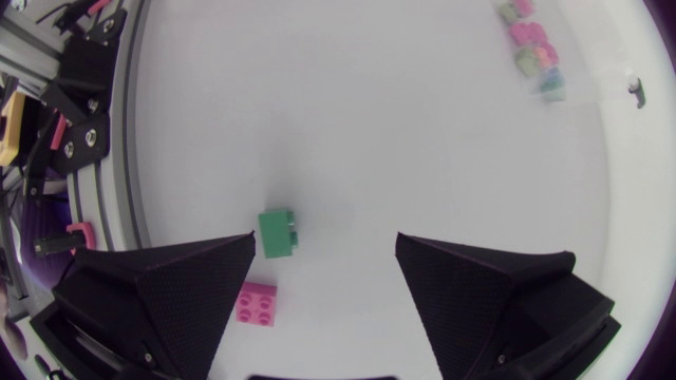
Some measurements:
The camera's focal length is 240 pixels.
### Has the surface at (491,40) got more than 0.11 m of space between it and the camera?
yes

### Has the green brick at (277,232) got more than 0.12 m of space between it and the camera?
yes

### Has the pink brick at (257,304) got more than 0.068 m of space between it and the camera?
yes

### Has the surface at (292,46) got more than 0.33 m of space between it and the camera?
no

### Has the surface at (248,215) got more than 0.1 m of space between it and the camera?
yes

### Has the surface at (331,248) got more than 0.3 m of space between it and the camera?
no

